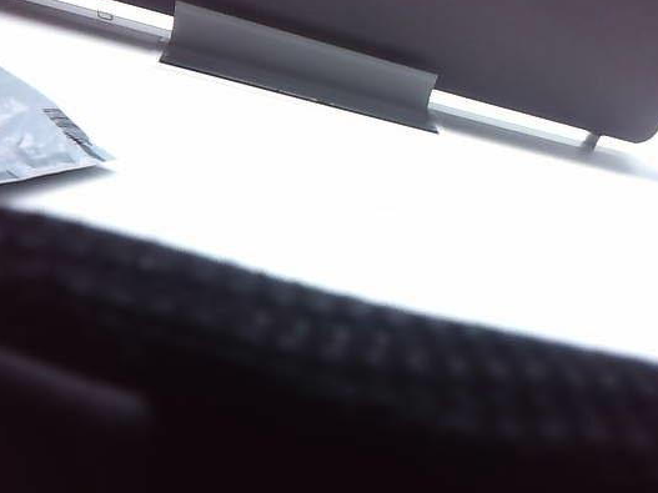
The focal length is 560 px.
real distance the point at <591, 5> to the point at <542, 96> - 6 inches.
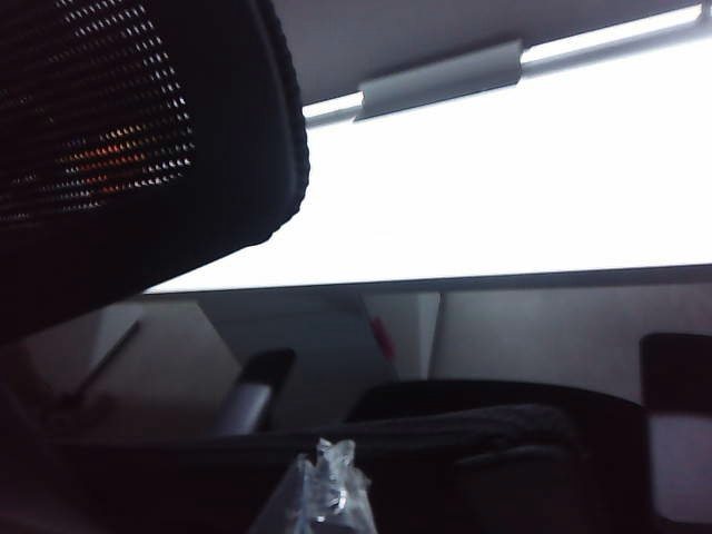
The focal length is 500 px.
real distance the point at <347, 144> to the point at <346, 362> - 21 inches.
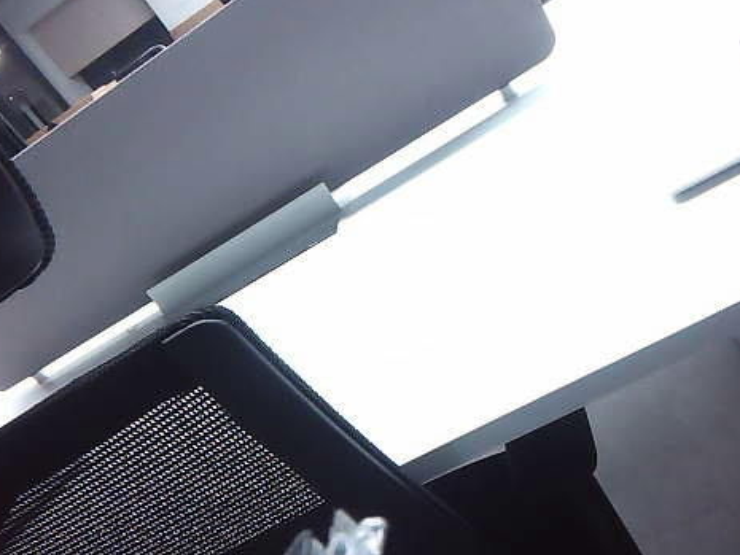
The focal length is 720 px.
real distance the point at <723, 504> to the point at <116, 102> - 47 inches.
